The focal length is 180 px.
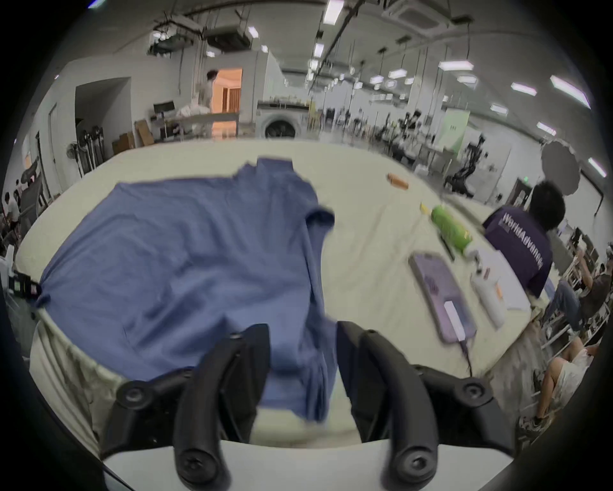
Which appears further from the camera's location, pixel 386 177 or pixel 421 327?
pixel 386 177

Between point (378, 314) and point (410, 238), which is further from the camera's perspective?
point (410, 238)

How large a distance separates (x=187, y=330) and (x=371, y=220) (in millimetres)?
365

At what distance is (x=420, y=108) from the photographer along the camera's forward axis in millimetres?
4352

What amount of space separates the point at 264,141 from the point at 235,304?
36.24 inches

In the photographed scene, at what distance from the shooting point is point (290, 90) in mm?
5541

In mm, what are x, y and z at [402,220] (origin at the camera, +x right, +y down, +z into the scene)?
(224, -59, 384)

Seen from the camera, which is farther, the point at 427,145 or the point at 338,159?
the point at 427,145

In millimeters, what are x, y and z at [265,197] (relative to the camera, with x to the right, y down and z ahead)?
(-87, -103, 368)

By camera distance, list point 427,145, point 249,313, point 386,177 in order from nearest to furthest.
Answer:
point 249,313 < point 386,177 < point 427,145

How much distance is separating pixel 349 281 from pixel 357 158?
0.77 meters

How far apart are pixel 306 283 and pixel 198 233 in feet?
0.66

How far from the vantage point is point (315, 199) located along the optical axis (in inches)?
14.78

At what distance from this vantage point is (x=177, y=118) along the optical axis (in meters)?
1.40

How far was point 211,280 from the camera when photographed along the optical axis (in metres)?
0.21

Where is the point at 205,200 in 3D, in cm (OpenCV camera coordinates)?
(-21.6, -9.6, 34.1)

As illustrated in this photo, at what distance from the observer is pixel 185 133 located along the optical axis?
4368 mm

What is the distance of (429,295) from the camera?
0.718ft

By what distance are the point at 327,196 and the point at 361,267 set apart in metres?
0.22

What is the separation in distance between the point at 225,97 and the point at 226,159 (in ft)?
23.89

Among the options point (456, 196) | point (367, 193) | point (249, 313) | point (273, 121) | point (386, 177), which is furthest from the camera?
point (273, 121)

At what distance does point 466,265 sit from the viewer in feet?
0.97

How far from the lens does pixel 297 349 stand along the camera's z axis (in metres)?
0.16
